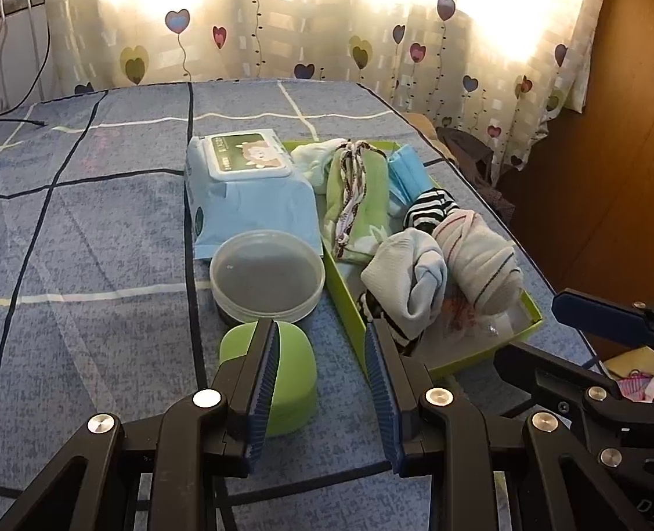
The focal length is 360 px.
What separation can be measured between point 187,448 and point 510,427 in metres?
0.074

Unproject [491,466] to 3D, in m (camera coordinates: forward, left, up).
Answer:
(0.057, -0.033, -0.041)

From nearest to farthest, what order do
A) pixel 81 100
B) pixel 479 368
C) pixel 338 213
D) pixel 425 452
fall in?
pixel 425 452 < pixel 479 368 < pixel 338 213 < pixel 81 100

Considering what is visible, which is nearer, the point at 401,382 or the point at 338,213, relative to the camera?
the point at 401,382

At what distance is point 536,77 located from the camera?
744mm

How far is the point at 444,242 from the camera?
25.3 cm

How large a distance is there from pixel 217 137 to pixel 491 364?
0.311m

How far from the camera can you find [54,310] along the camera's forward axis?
21.6cm

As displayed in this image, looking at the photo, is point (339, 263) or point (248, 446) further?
point (339, 263)

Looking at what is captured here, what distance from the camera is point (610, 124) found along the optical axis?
0.684 meters

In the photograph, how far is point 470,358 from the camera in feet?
0.747

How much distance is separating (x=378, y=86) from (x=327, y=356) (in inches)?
27.11

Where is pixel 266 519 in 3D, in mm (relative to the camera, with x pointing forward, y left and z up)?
(160, 32, -142)

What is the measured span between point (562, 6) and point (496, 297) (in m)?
0.911

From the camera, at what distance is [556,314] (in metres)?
0.158

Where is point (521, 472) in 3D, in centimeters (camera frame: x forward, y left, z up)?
(6.4, -4.6, -4.9)

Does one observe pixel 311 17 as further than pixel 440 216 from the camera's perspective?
Yes

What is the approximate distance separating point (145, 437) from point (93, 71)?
69.4 centimetres

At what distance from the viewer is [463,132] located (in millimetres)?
942

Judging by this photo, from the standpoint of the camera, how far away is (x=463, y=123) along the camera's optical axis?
3.057 feet

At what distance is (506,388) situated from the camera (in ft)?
0.787

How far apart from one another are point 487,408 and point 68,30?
0.768m

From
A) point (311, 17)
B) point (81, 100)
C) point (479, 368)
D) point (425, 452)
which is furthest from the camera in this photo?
point (311, 17)
